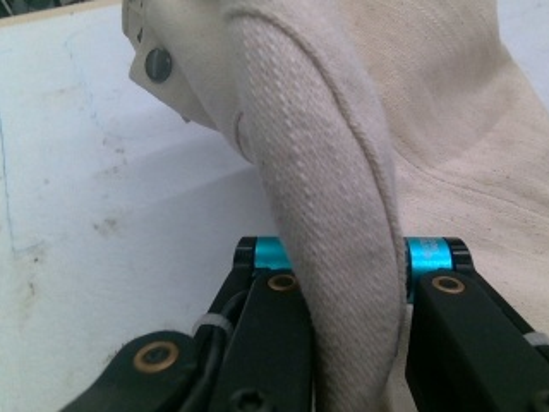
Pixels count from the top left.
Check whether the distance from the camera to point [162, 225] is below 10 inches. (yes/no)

Yes.

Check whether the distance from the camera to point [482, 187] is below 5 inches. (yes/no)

No.

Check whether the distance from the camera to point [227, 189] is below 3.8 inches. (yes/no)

No.

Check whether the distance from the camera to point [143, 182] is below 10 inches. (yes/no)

Yes.

